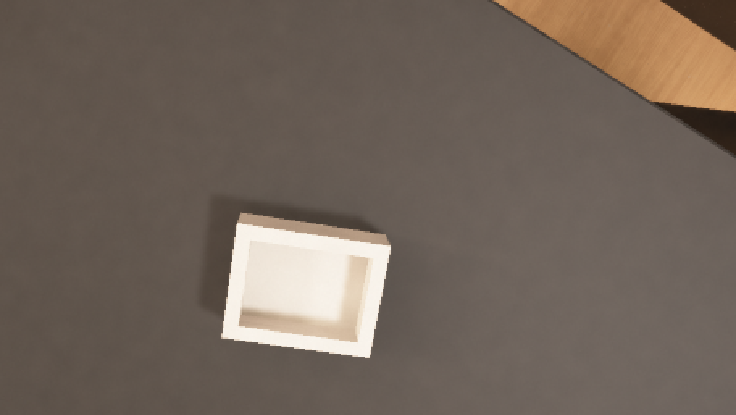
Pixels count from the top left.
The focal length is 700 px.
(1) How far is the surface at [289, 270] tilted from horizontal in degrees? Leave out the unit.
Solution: 0
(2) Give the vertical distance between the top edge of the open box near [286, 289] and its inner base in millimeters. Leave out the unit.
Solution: 19
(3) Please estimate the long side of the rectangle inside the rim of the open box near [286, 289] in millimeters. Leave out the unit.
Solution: 69
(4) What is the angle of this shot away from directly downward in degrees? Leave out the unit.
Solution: 13
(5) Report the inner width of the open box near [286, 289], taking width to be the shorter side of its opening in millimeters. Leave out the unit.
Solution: 51
